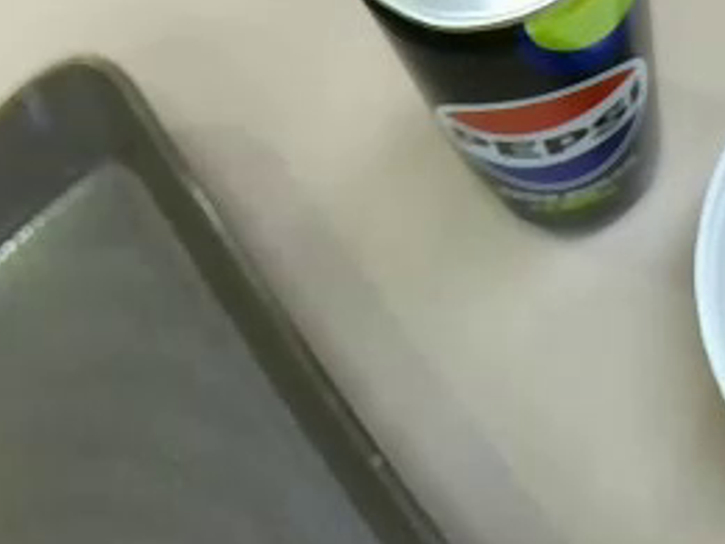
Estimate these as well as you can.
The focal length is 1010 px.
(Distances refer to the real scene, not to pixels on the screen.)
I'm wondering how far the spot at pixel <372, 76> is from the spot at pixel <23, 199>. Roughly 11.3 centimetres.
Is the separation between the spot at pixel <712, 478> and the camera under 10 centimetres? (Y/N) N
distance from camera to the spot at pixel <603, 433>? That's 23.7 centimetres.
